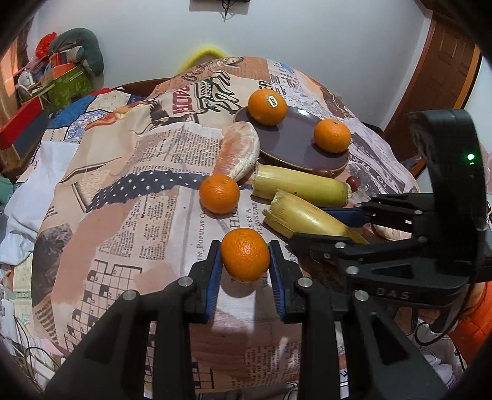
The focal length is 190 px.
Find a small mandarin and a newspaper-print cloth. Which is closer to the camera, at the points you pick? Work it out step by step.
Small mandarin: pixel (245, 259), depth ≈ 9.7 cm
Newspaper-print cloth: pixel (129, 215), depth ≈ 15.8 cm
Depths: 9.7 < 15.8
Answer: small mandarin
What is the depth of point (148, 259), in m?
0.14
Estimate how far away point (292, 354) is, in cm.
10.5
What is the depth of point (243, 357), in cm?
10.0
